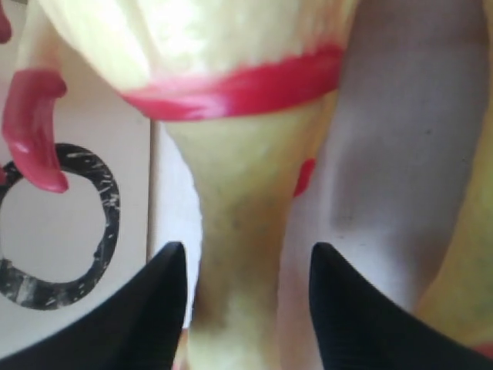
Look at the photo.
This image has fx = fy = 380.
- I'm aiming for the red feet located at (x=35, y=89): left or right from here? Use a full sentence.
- To line up with the red feet located at (x=35, y=89), the gripper must shift left.
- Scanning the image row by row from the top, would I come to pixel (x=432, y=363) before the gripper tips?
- No.
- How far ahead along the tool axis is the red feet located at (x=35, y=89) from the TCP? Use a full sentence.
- For the fingertips to be even with the red feet located at (x=35, y=89), the arm must advance 0.019 metres.
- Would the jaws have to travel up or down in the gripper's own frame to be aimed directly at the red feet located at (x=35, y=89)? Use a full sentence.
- To aim directly at the red feet located at (x=35, y=89), the end effector must shift, in its own frame, up.
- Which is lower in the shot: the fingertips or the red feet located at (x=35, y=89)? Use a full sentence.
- In the shot, the fingertips appear lower than the red feet located at (x=35, y=89).
